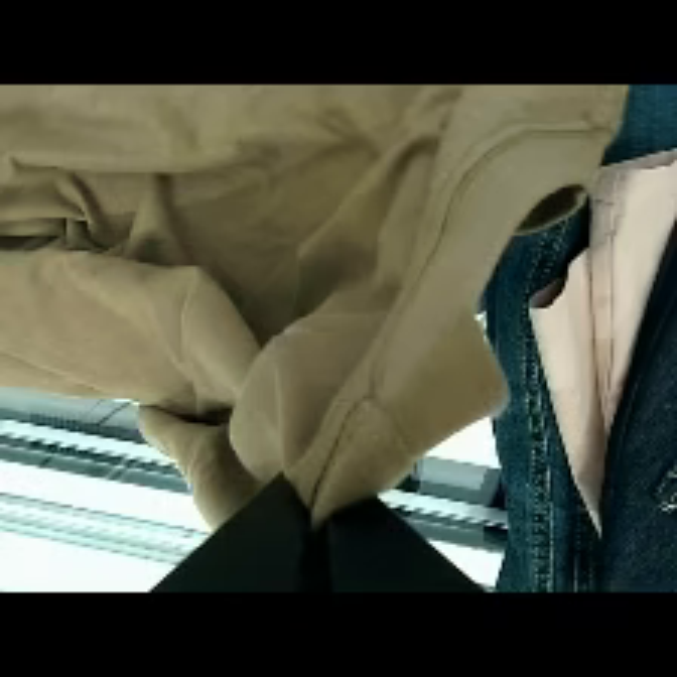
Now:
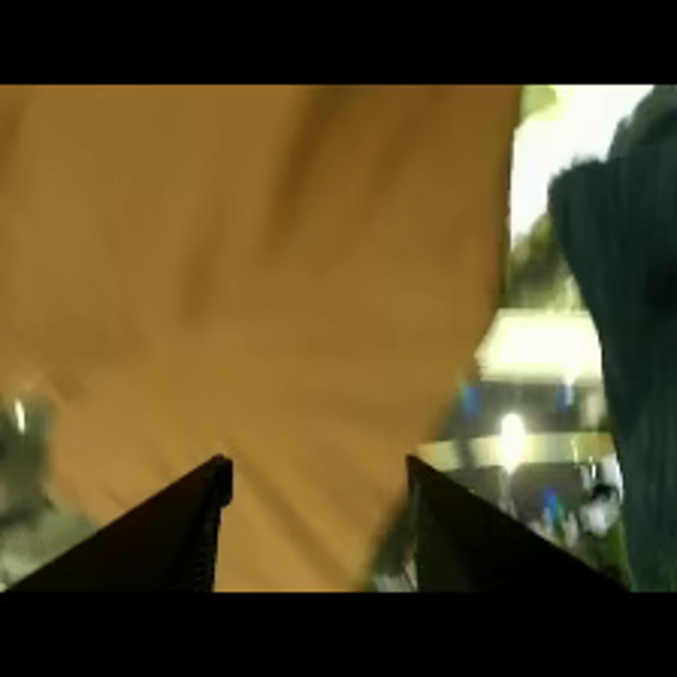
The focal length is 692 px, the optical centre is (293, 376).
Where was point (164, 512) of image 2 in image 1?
on the gripper
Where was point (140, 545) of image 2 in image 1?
on the gripper
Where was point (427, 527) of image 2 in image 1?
on the gripper
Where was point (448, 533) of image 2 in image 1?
on the gripper
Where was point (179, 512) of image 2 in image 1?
on the gripper
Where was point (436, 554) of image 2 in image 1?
on the gripper
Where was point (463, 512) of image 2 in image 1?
on the gripper
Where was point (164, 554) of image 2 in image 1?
on the gripper
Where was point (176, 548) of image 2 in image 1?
on the gripper
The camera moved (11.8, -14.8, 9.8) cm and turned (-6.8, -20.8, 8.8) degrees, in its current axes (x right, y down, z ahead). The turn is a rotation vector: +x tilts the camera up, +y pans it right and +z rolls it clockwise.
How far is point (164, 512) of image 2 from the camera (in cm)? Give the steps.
Same point in image 1: it moves with the camera, so can't triangulate
Depth by eye ≈ 13.0 cm
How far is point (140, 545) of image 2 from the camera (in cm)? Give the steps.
Same point in image 1: it moves with the camera, so can't triangulate
Depth by eye ≈ 11.6 cm
